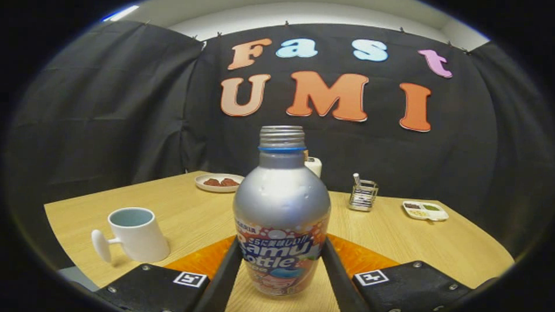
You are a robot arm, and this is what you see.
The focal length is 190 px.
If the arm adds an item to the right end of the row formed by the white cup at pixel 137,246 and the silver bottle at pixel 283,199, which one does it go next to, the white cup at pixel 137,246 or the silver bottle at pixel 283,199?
The silver bottle

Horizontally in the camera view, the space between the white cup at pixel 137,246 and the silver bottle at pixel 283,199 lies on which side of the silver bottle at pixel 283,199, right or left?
Left

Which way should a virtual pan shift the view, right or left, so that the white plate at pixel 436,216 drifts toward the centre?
Right

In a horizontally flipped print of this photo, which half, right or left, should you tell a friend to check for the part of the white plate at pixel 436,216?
Left

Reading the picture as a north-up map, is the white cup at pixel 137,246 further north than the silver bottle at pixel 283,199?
No

